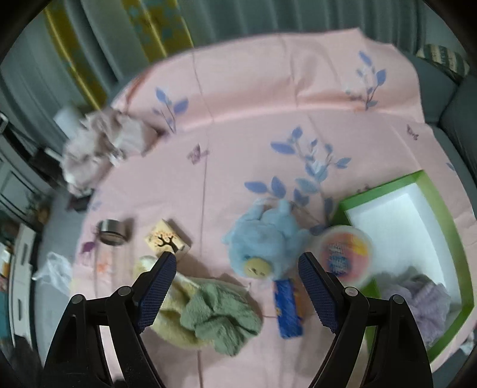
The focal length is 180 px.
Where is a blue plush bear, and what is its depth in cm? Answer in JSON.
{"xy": [262, 242], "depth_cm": 19.0}
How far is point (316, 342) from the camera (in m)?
0.177
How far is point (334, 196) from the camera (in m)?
0.277
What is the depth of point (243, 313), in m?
0.204
